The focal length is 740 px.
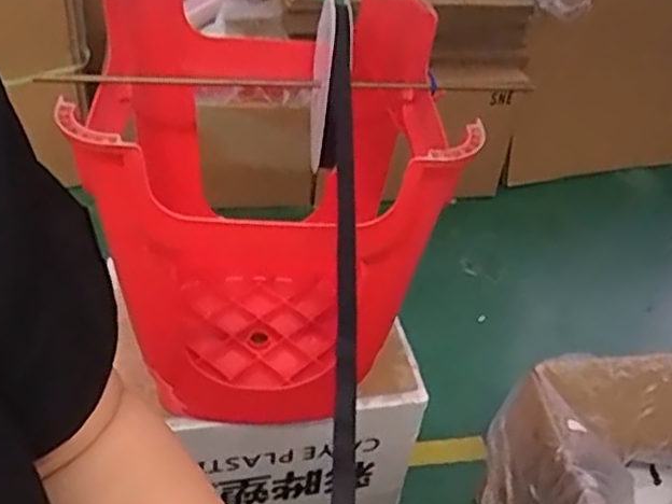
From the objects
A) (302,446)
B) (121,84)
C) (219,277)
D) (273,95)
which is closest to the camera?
(121,84)

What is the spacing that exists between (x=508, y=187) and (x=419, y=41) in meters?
1.17

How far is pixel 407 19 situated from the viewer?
851 millimetres

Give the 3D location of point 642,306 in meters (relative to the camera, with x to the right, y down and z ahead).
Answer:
(0.701, 0.125, 1.695)

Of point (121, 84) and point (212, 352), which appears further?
point (212, 352)

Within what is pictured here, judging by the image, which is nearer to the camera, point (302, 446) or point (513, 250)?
point (302, 446)

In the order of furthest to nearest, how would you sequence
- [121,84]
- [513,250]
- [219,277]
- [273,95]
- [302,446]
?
[513,250], [273,95], [219,277], [302,446], [121,84]

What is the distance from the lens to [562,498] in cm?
91.7

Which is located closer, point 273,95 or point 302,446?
point 302,446

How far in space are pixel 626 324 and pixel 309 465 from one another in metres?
0.98

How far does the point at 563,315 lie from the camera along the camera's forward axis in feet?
5.50

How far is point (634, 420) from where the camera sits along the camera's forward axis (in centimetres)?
106.9

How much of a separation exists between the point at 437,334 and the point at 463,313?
9.3 centimetres

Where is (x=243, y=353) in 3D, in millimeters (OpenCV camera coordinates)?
(-126, 139, 1010)

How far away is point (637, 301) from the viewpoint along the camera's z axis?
5.629 feet

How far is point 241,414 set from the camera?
2.983 ft

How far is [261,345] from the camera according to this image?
102.4 cm

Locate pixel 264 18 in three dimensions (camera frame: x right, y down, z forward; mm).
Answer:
(-155, -504, 1606)

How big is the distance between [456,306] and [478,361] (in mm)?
140

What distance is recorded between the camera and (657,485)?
1.20m

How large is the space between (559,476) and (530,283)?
0.83m

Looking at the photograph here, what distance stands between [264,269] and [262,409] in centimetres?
27.3

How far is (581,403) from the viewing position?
104.9 centimetres
